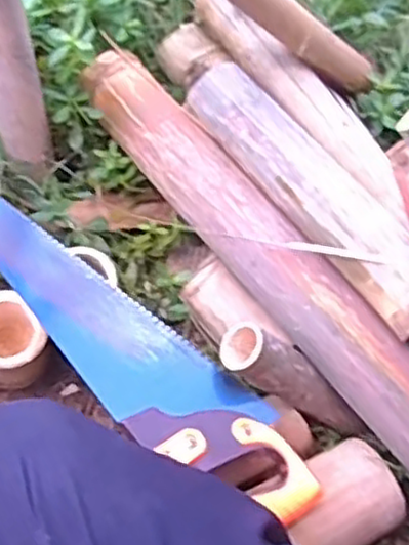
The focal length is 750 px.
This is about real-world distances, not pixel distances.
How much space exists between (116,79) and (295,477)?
1.472 ft

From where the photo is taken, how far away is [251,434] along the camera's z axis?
70.4 centimetres

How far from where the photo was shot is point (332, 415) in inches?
30.61

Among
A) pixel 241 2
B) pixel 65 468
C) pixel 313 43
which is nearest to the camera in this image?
pixel 65 468

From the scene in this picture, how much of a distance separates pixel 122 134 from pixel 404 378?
0.382 meters

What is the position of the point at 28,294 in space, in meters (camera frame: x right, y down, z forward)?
(-0.180, 0.022, 0.751)

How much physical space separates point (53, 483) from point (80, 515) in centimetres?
2.8

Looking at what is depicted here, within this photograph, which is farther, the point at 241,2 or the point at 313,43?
the point at 313,43

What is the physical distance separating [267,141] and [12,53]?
10.43 inches

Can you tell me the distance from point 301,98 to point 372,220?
0.543 ft

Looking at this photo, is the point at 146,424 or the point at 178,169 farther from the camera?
the point at 178,169

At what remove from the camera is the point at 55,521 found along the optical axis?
1.644ft

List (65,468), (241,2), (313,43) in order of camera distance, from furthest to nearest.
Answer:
(313,43)
(241,2)
(65,468)

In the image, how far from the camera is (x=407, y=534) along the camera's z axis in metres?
0.772

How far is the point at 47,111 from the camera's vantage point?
81.4cm

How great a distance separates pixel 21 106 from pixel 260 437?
1.330 ft

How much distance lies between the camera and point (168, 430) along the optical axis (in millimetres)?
700

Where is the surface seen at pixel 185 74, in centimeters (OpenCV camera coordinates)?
(-2.4, -23.6, 87.5)

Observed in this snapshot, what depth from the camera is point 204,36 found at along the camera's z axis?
34.52 inches

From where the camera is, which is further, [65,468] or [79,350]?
[79,350]

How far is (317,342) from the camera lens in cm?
72.9

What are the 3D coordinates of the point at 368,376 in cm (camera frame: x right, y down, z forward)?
(14.5, 9.2, 70.5)

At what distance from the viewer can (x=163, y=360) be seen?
2.423 ft
